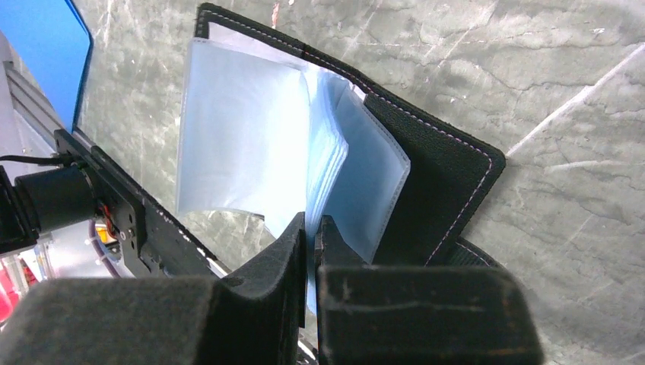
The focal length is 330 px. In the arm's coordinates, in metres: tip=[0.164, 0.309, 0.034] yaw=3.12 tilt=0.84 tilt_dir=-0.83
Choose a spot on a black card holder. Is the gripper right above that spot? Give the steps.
Black card holder: pixel (458, 163)
Spot straight below the gripper: (348, 205)
Gap right in the picture ≈ 0.053 m
Gap up in the picture ≈ 0.032 m
Picture right, in the arm's axes = (cos(yaw), sin(yaw)) = (cos(3.12), sin(3.12)) = (-1.000, 0.022)
Picture up, in the arm's axes = (-sin(yaw), cos(yaw)) = (-0.022, -1.000)
Move = gap right × picture right + gap up × picture up = 0.053 × (-1.000, 0.022) + 0.032 × (-0.022, -1.000) = (-0.054, -0.031) m
Target = tip + move = (0.164, 0.309) + (-0.054, -0.031) = (0.110, 0.278) m
Length of the move = √((-0.054)² + (-0.031)²) = 0.062 m
Lined up (within 0.02 m)? 0.062 ≥ 0.02, so no
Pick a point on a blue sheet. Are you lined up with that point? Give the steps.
Blue sheet: pixel (43, 28)
Spot straight below the gripper: (348, 205)
Gap right in the picture ≈ -0.369 m
Gap up in the picture ≈ 0.112 m
Picture right, in the arm's axes = (cos(yaw), sin(yaw)) = (cos(3.12), sin(3.12)) = (-1.000, 0.022)
Picture up, in the arm's axes = (-sin(yaw), cos(yaw)) = (-0.022, -1.000)
Move = gap right × picture right + gap up × picture up = -0.369 × (-1.000, 0.022) + 0.112 × (-0.022, -1.000) = (0.367, -0.120) m
Target = tip + move = (0.164, 0.309) + (0.367, -0.120) = (0.531, 0.189) m
Length of the move = √(0.367² + (-0.120)²) = 0.386 m
Lined up (within 0.02 m)? 0.386 ≥ 0.02, so no
